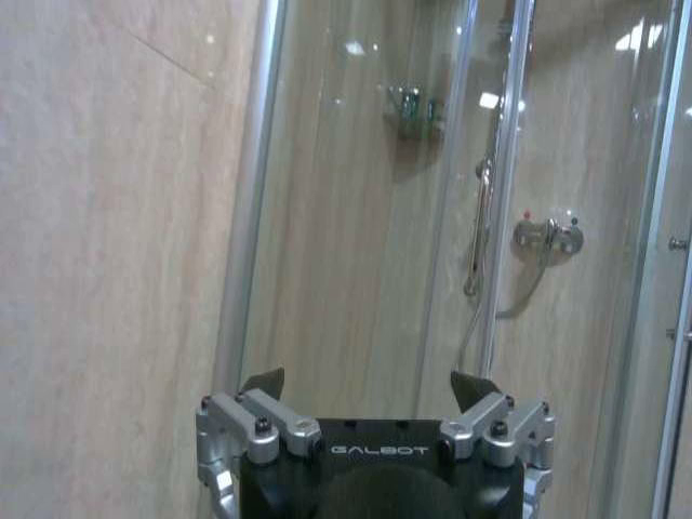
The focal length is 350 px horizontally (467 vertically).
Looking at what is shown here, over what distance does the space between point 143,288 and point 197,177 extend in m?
0.153

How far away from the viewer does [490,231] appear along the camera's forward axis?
1.735ft

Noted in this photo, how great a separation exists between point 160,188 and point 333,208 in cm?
26.6

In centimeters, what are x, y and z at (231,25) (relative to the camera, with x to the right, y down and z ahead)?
(-20.3, -30.6, 59.9)

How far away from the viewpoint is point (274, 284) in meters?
0.656

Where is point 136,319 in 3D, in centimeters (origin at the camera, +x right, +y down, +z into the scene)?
(-29.9, 5.8, 49.1)

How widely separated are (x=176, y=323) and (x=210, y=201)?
6.20 inches

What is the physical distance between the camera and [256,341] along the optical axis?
649 millimetres

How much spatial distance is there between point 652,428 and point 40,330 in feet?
3.433

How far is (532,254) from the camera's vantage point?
1154 millimetres

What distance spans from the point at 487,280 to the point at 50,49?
1.921 feet

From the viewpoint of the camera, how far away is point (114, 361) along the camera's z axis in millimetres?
468

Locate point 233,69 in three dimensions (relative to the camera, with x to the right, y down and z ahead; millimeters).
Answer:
(-204, -253, 610)

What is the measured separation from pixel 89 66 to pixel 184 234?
0.199 meters

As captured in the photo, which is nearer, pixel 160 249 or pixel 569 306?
pixel 160 249

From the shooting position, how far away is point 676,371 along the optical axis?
0.710 meters

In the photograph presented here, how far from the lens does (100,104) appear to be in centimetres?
43.2

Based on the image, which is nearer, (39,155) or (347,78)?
(39,155)

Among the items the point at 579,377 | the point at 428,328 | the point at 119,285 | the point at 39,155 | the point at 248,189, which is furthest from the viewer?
the point at 579,377

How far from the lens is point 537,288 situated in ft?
3.744

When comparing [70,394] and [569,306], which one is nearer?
[70,394]

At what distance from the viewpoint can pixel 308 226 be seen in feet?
2.006

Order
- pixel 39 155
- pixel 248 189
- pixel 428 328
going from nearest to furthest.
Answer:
pixel 39 155 → pixel 428 328 → pixel 248 189
